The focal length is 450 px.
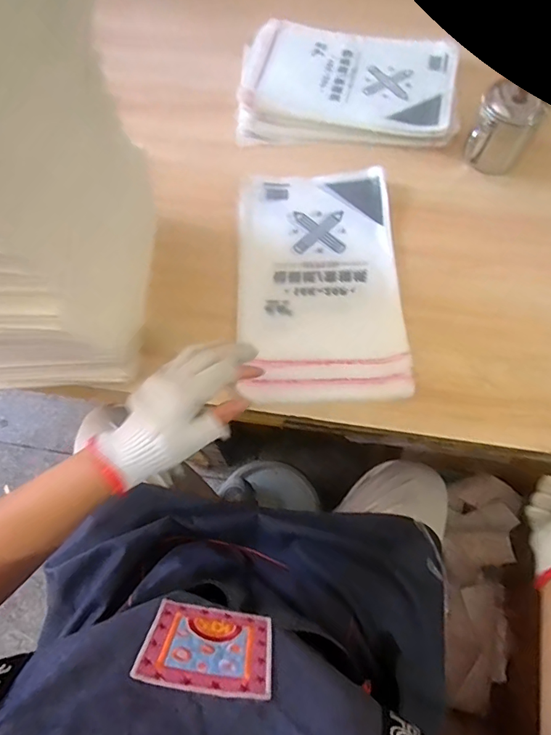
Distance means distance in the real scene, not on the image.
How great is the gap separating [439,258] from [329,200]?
6.93 inches

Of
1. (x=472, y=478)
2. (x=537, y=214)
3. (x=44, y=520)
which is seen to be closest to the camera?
(x=44, y=520)

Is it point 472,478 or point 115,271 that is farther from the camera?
point 472,478

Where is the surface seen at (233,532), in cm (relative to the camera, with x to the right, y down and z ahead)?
(-5.6, 21.9, 59.9)

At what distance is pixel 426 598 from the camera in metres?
0.55

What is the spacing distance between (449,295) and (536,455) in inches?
8.85

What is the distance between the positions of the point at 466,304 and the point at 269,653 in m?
0.48

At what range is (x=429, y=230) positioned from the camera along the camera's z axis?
24.98 inches

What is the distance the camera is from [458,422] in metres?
0.52

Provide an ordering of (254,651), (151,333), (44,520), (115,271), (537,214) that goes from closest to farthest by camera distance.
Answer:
1. (254,651)
2. (44,520)
3. (115,271)
4. (151,333)
5. (537,214)

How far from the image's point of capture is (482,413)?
0.53 m

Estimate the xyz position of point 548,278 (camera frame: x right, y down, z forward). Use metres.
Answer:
(0.371, -0.121, 0.614)

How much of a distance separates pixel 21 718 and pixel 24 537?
0.18 metres

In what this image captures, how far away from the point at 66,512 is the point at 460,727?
2.871 feet

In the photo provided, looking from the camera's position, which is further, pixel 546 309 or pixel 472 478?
pixel 472 478

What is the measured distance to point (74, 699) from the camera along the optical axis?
0.23m

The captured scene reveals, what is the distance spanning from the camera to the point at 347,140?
0.67 metres

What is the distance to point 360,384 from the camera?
1.787 feet

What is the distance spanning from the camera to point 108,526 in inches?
22.46

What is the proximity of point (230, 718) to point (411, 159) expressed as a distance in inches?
27.46

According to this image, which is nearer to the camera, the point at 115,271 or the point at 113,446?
the point at 113,446

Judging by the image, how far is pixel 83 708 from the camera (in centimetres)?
22.6

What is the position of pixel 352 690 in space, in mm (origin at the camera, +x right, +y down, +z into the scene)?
(47, 198, 277)
